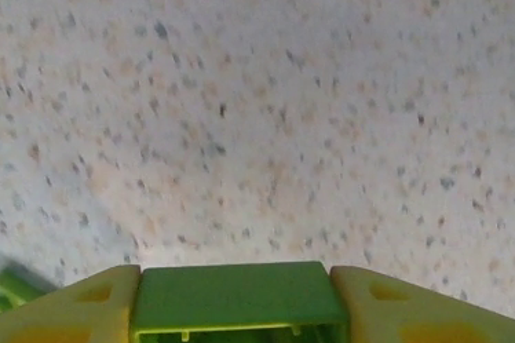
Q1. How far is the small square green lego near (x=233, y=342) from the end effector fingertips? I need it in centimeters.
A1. 1.1 cm

